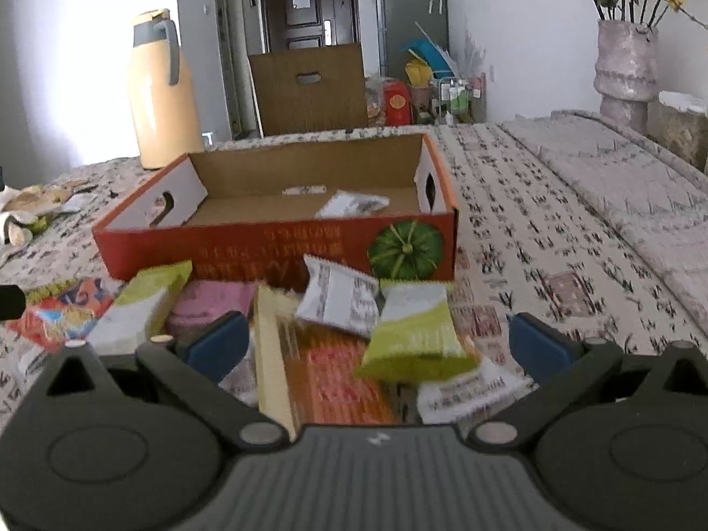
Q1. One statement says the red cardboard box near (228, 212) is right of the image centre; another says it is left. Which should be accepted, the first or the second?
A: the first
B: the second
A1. B

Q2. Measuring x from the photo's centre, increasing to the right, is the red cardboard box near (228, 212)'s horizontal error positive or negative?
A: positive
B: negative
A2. B

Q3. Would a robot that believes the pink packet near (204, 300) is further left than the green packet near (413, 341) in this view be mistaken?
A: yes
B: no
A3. B

